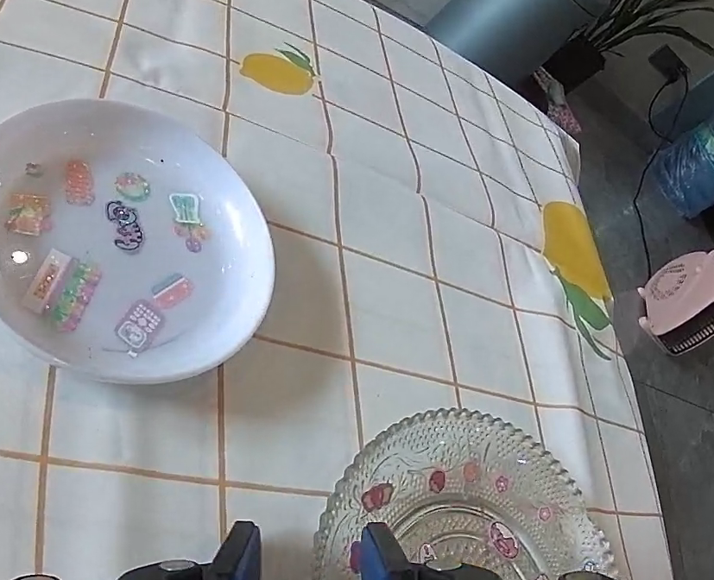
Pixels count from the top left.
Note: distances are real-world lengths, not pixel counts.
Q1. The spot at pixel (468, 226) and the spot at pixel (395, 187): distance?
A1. 44 millimetres.

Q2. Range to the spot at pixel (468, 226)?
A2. 300 millimetres.

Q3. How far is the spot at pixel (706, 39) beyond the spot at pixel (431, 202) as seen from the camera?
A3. 1445 millimetres.

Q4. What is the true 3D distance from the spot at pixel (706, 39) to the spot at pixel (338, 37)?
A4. 1933 millimetres.

